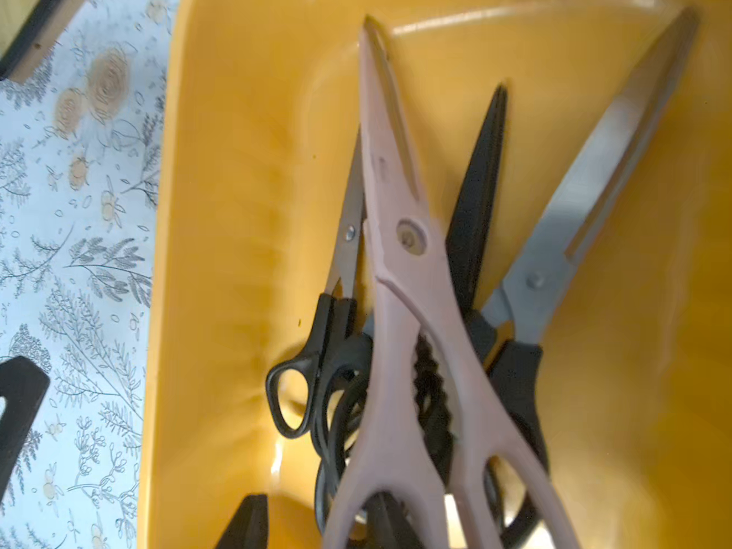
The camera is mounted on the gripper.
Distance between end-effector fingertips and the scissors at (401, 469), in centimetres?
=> 2.5 cm
